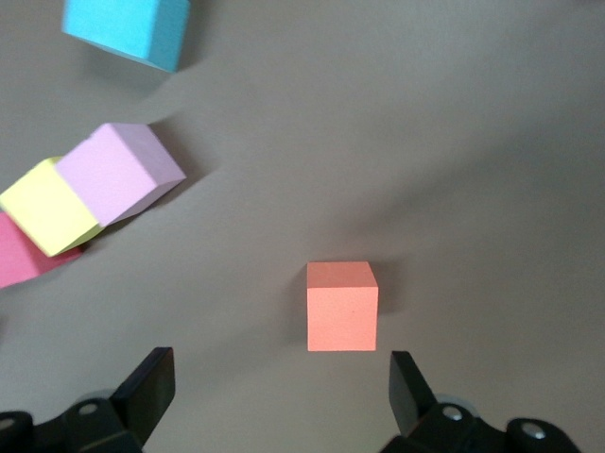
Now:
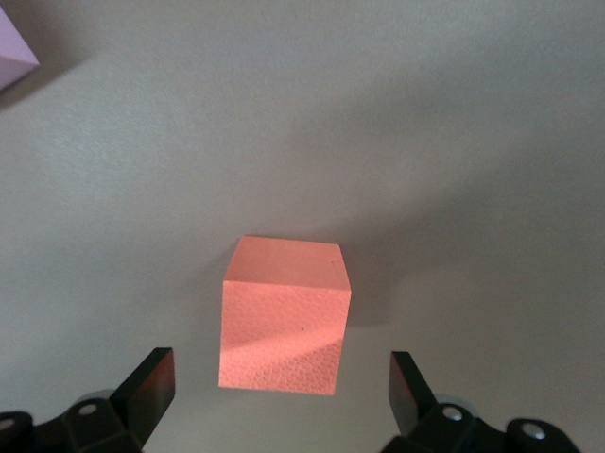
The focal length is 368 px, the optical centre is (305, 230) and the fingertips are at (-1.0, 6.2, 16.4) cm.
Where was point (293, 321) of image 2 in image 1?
[346, 307]
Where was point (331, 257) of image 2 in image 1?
[364, 269]
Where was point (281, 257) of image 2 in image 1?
[334, 272]
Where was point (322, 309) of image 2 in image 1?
[362, 299]
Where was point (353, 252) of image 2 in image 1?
[377, 265]
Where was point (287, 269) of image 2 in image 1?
[339, 278]
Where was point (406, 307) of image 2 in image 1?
[415, 296]
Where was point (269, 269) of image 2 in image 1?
[329, 280]
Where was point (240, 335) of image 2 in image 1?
[318, 318]
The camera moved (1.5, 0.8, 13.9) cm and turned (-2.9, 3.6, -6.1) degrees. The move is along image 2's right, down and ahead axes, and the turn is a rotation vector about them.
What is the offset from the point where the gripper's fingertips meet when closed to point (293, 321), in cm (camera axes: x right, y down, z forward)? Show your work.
Match in image 1: (346, 307)
Lens distortion: small
Corrected for the turn = (346, 307) rotated by (2.9, -3.6, 6.1) degrees = (315, 290)
Disparity in y = 290 - 321 = -31 px
Pixels from centre = 290 - 230 = 60 px
Depth = (focal length * move down - pixels from centre * move ahead) / disparity = (368 * 0.8 - 60 * 13.9) / (-31) = (294.4 - 834) / (-31) = -539.6 / (-31) = 17.4 cm
Right of the camera = (x - centre x) * depth / focal length = (293 - 305) * 17.4 / 368 = -0.6 cm
Down from the camera = (y - centre y) * depth / focal length = (321 - 230) * 17.4 / 368 = 4.3 cm
From the fingertips = (right, down, depth) - fingertips = (-0.6, 4.3, 17.4) - (-1.0, 6.2, 16.4) = (0.4, -1.9, 1.0) cm
Would closing now pinch that exact spot? no
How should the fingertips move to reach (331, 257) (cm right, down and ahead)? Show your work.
Match in image 1: (364, 269)
Lens distortion: small
Corrected for the turn = (364, 269) rotated by (2.9, -3.6, 6.1) degrees = (337, 255)
Disparity in x = 337 - 331 = 6 px, too small to triangulate
Depth ≈ 20.4 cm
Right of the camera = (x - centre x) * depth / focal length = (331 - 305) * 20.4 / 368 = 1.4 cm
Down from the camera = (y - centre y) * depth / focal length = (257 - 230) * 20.4 / 368 = 1.5 cm
From the fingertips = (right, down, depth) - fingertips = (1.4, 1.5, 20.4) - (-1.0, 6.2, 16.4) = (2.4, -4.7, 4.0) cm
Would closing now pinch that exact spot? no
